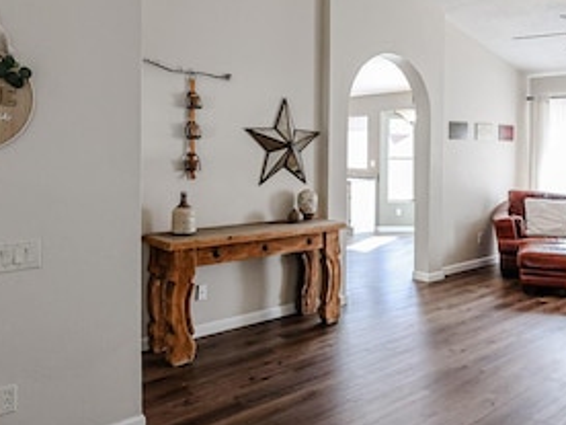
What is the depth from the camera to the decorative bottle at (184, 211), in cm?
372.5
